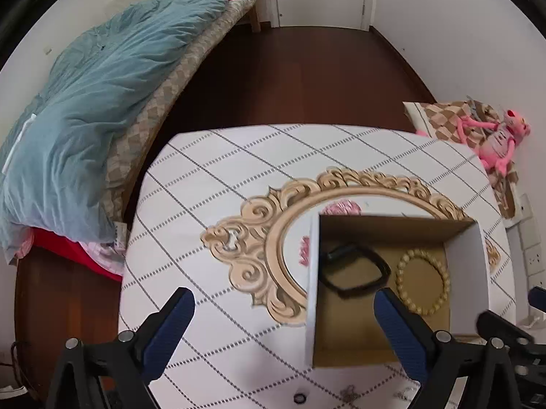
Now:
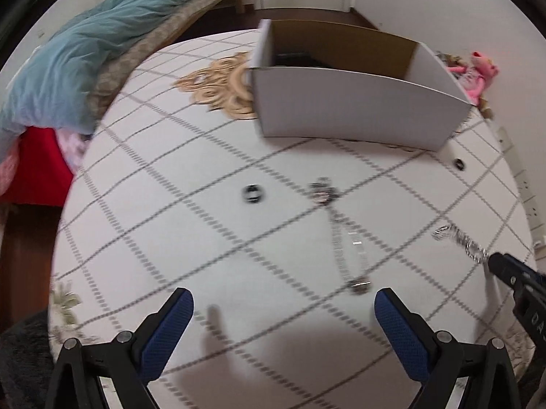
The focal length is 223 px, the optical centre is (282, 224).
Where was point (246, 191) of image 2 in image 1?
[295, 396]
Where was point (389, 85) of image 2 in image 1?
hidden
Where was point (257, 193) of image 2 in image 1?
[303, 397]
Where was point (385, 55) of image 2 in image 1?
[437, 232]
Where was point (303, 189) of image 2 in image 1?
[336, 394]
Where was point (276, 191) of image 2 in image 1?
[316, 395]
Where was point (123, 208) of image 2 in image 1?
[191, 388]
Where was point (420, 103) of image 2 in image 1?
hidden
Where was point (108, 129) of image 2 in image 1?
[139, 283]
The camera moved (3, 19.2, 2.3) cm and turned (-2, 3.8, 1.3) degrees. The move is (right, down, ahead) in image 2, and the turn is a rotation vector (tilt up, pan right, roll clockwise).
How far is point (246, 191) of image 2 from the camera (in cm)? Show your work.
Match in image 1: (295, 396)
Lens distortion: too large to triangulate
Estimated depth ≈ 16.2 cm
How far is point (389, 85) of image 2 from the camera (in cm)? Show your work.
Match in image 1: hidden, so can't triangulate
Estimated depth ≈ 11.8 cm
